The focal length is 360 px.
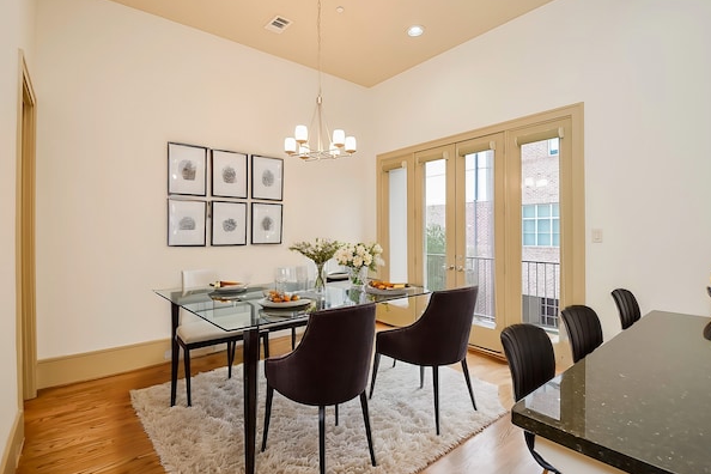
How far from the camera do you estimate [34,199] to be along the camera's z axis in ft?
9.32

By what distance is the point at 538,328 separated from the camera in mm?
1509

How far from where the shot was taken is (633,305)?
7.51ft

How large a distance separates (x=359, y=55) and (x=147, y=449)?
4.23 meters

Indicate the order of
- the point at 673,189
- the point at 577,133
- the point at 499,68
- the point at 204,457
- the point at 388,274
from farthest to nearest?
the point at 388,274, the point at 499,68, the point at 577,133, the point at 673,189, the point at 204,457

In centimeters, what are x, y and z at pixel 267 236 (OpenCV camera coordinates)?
(-102, 0, 414)

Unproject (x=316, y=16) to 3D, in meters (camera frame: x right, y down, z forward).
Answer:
(-0.37, -2.11, 3.47)

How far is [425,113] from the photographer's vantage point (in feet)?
14.6

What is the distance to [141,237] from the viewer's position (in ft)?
11.0

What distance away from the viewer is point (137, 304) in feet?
11.0

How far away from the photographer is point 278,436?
86.9 inches

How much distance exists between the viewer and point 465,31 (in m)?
3.79

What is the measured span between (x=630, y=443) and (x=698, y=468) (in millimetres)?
100

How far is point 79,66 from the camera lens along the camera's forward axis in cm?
309

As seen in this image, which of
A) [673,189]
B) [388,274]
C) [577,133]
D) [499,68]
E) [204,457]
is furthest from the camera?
[388,274]

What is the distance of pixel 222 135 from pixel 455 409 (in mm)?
3417

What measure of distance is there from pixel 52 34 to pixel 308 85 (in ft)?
8.21

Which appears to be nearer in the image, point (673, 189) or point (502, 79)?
point (673, 189)

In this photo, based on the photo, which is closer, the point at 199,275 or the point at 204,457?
the point at 204,457

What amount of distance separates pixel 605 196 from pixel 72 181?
4.47 metres

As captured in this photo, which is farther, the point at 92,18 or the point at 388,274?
the point at 388,274

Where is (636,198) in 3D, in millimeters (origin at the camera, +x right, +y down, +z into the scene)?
(2176, -300, 2801)

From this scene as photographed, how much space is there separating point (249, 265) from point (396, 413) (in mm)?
2311
